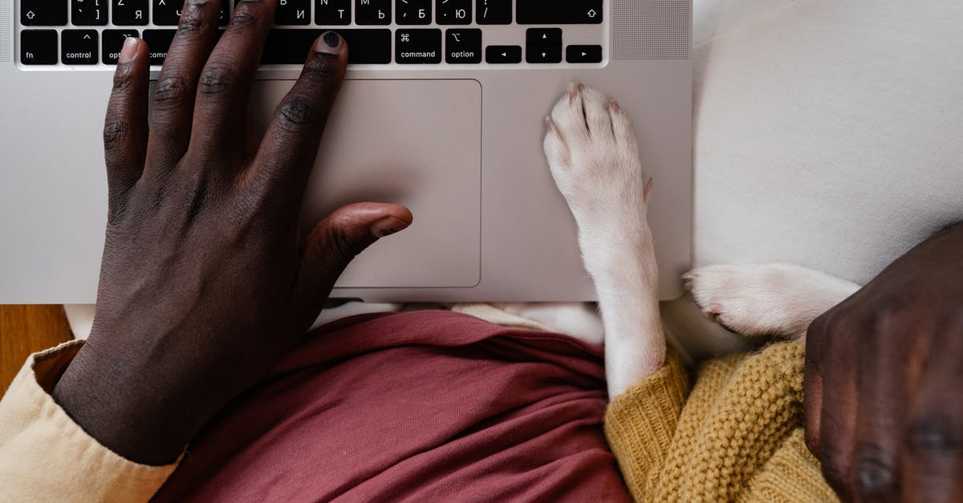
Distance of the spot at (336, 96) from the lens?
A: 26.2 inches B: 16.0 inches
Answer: B
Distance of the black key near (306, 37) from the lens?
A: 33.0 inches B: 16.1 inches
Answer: B
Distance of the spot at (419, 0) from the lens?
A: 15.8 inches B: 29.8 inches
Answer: A
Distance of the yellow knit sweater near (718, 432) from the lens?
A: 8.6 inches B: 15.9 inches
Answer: B
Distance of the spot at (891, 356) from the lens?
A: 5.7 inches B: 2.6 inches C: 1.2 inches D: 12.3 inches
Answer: D
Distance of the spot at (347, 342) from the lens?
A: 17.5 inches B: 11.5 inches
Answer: A
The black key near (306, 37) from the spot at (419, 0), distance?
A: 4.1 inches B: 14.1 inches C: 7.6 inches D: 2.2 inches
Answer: D
